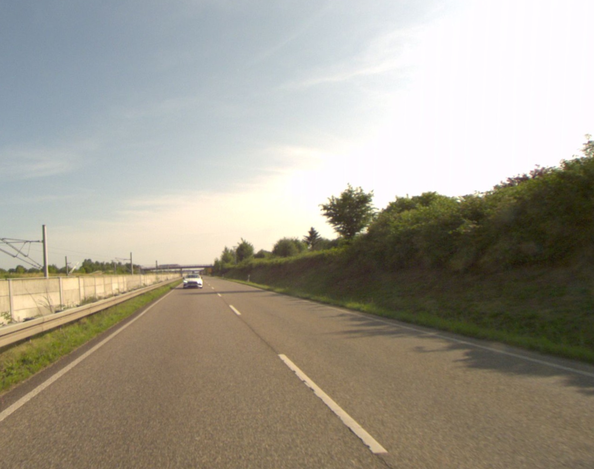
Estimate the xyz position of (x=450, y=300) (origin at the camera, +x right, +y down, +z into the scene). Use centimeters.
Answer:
(489, 230, 1599)

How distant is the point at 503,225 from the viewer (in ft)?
60.2

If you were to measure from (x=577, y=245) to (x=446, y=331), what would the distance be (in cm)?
776

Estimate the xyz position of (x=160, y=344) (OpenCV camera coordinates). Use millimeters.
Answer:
(-3255, 2575, 9450)

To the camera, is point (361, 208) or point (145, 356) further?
point (361, 208)

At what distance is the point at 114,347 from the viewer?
29.4ft

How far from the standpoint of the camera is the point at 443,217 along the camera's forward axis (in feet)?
78.5

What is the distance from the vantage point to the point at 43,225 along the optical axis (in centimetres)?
3120

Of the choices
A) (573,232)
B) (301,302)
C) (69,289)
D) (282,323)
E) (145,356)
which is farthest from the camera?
(69,289)

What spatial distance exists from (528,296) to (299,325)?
6.47 meters

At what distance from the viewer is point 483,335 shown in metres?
9.50

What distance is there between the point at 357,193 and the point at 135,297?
21.2m

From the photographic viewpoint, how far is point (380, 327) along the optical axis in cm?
1128

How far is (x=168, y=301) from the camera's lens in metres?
22.9

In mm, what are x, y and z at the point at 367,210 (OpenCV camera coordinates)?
(5120, -1847, 37589)

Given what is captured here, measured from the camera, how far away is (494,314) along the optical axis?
13.2m

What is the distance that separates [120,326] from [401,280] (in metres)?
14.2

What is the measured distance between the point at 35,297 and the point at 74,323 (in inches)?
802

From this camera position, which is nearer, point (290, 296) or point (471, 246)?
point (471, 246)

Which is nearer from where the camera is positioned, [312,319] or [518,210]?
[312,319]

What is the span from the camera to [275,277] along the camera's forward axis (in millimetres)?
47542

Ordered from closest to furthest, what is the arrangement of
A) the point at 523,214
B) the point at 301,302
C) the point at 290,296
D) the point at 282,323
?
the point at 282,323, the point at 523,214, the point at 301,302, the point at 290,296

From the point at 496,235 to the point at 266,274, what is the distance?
4084 cm
